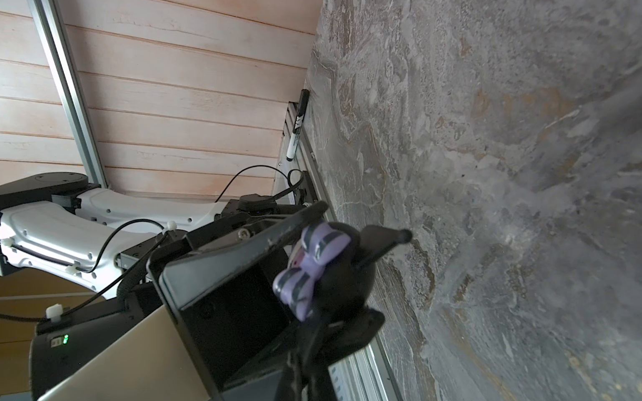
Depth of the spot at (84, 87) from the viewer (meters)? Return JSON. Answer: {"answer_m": 0.534}
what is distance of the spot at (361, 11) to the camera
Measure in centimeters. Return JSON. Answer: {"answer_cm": 33.9}
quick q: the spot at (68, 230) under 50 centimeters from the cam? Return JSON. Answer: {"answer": true}
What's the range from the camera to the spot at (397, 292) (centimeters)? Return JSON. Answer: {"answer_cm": 26.2}
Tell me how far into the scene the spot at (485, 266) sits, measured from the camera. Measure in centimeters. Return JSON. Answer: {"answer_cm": 17.9}
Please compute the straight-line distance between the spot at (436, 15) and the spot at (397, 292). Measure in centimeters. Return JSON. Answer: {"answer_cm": 21.7}
